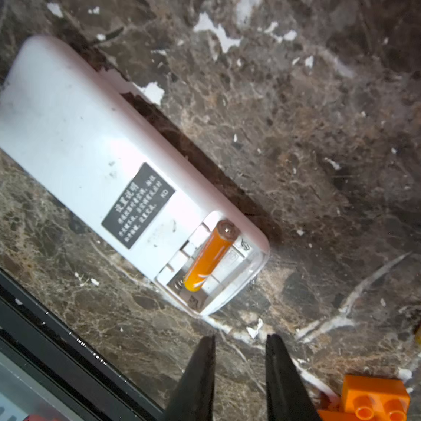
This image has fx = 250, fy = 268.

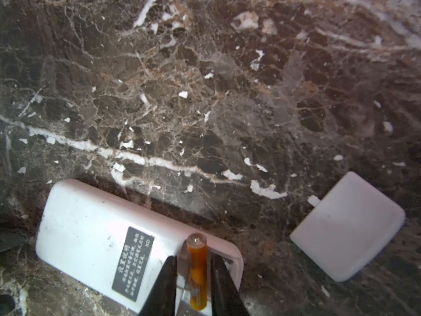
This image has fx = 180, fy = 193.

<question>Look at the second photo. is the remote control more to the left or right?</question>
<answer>left</answer>
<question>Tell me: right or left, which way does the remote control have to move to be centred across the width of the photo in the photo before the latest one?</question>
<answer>right</answer>
